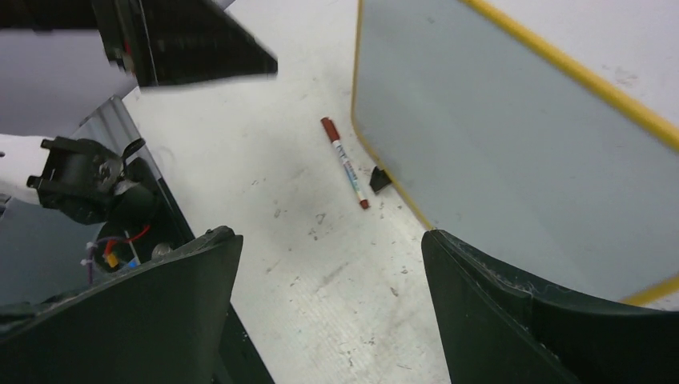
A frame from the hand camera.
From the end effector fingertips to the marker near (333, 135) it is 315 mm.
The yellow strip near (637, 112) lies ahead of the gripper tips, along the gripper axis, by 39 mm.
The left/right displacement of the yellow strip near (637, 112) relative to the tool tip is 132 mm right.
